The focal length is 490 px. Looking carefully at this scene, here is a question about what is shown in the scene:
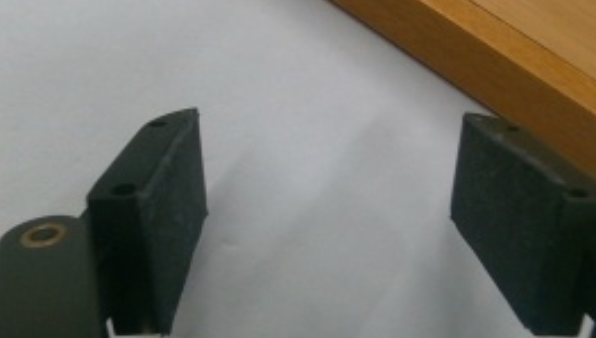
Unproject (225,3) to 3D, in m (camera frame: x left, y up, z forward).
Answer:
(0.022, 0.049, 0.145)

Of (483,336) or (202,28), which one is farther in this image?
(202,28)

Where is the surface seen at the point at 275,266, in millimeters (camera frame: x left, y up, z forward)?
(5, -22, 114)

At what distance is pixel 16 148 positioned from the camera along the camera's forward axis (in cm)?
12.0

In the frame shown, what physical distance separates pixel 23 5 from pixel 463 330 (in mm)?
145

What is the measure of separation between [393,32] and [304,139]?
4.0 cm

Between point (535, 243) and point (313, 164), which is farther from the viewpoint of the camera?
point (313, 164)

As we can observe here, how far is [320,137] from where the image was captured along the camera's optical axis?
12.9 cm

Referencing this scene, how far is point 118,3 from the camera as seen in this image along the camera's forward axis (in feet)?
0.464

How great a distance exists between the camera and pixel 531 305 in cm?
8.1

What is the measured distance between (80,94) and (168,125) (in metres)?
0.049

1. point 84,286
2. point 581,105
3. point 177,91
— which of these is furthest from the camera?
point 177,91

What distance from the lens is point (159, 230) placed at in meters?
0.077

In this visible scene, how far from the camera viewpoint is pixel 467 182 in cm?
10.0

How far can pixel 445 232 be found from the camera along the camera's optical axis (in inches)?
4.76

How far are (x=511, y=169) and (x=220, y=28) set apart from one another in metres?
0.091

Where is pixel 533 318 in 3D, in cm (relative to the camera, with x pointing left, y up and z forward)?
(-3.9, -2.5, 8.1)

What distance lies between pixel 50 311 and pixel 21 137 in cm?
8.0

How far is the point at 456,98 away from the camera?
0.451 feet

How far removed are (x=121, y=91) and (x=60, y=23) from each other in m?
0.030

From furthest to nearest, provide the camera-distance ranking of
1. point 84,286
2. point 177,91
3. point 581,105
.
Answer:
point 177,91
point 581,105
point 84,286

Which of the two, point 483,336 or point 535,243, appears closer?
point 535,243

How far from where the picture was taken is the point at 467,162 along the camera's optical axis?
100 millimetres
